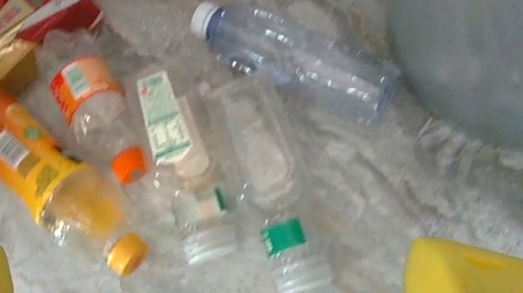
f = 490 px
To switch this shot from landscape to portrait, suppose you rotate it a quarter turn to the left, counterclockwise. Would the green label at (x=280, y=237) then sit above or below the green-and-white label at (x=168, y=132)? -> Above
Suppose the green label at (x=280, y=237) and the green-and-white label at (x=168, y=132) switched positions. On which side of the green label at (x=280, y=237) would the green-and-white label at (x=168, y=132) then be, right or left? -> Right
